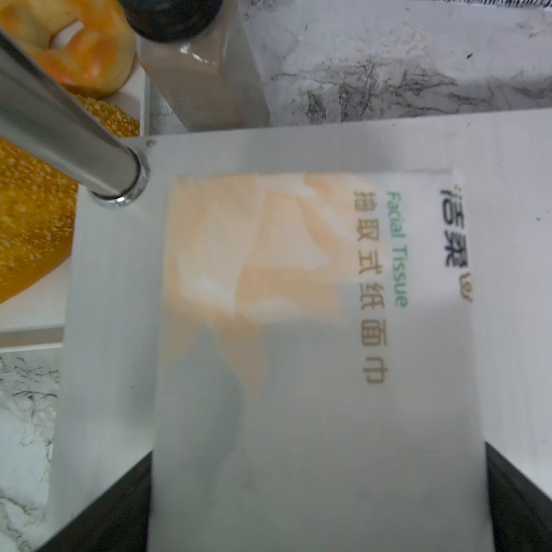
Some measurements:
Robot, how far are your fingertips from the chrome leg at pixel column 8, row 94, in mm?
It's 138 mm.
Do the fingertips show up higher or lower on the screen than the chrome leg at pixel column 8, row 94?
In the camera image, the fingertips appear lower than the chrome leg at pixel column 8, row 94.
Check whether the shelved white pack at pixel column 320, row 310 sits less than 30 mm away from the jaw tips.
no
